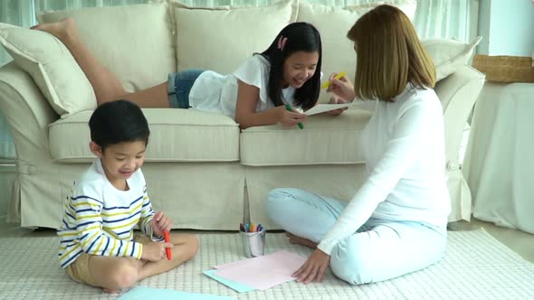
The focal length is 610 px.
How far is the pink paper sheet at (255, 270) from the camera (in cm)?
178.6
